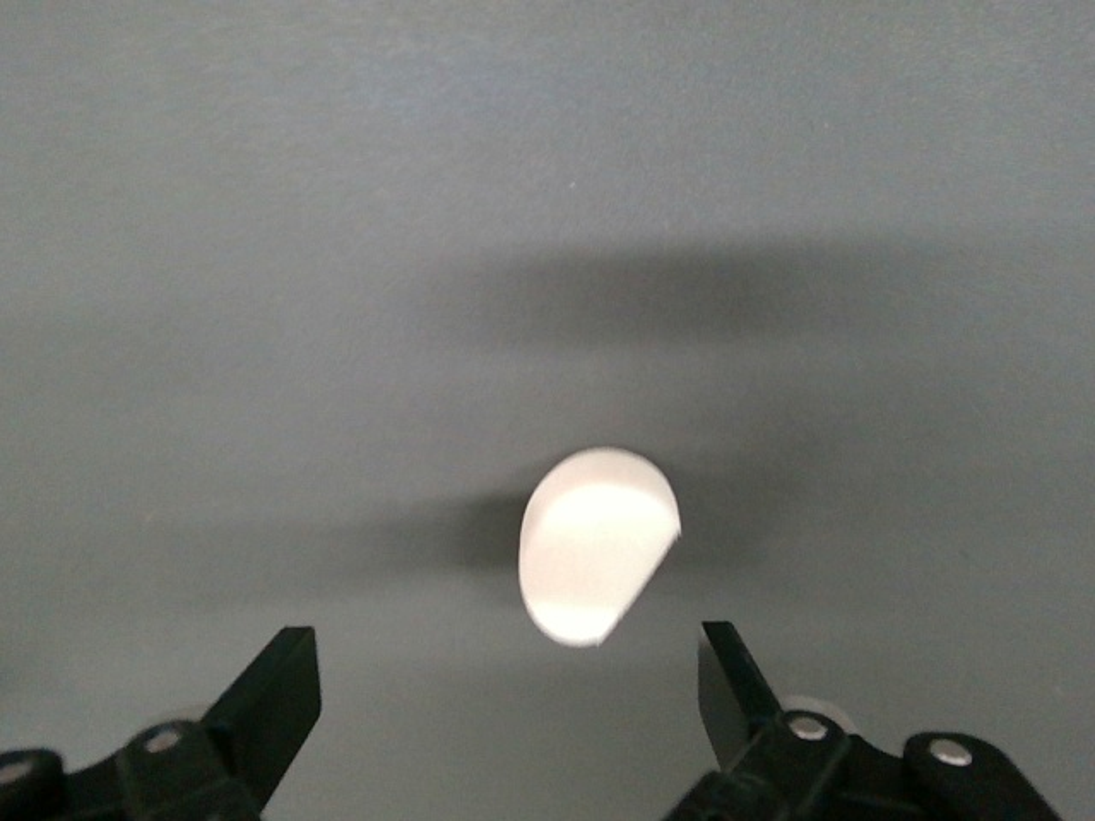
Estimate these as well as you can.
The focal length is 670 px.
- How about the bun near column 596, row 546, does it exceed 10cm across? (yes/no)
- no
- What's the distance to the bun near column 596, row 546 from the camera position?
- around 0.21m
